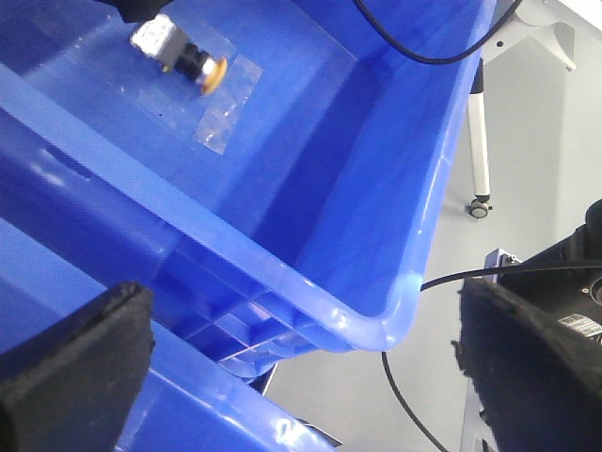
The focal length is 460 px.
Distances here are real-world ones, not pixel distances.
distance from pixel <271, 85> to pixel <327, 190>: 130 mm
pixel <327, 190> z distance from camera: 459 mm
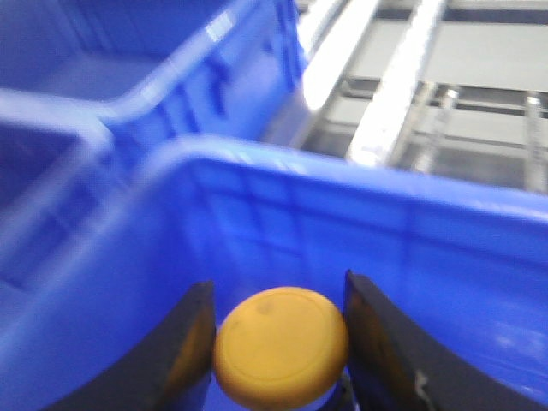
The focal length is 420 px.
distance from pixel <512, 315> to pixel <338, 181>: 124 mm
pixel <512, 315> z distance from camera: 233 mm
